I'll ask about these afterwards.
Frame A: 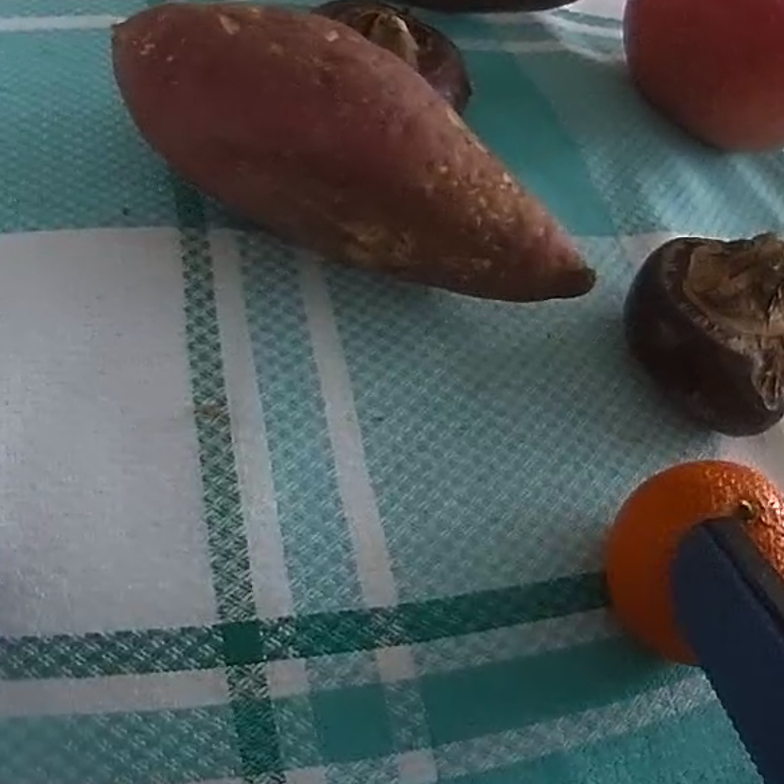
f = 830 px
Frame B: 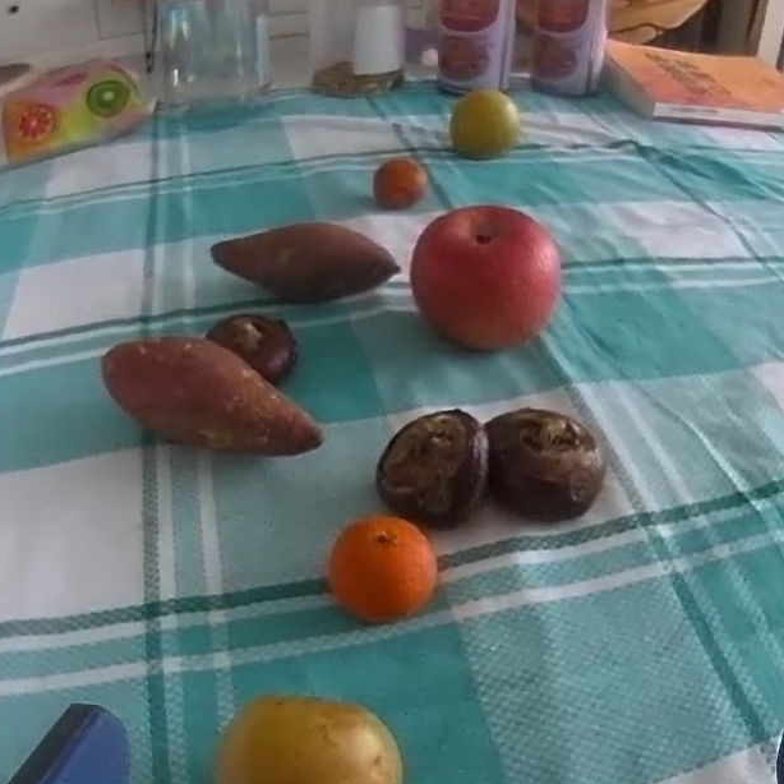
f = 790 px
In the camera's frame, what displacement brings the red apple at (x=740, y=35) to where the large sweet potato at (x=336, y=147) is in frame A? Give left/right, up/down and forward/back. 10.3 centimetres left; 4.0 centimetres down; 4.6 centimetres back
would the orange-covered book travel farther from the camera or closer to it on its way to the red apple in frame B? Closer
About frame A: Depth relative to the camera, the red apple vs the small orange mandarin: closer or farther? Farther
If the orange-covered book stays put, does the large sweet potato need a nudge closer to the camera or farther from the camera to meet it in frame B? Farther
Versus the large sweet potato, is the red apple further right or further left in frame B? Right
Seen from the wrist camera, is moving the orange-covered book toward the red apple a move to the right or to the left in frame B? Left
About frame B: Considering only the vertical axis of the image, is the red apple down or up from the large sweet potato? Up
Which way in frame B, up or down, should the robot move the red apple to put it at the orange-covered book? Up
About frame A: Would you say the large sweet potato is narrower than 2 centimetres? No
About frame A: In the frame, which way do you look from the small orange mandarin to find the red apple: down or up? Up
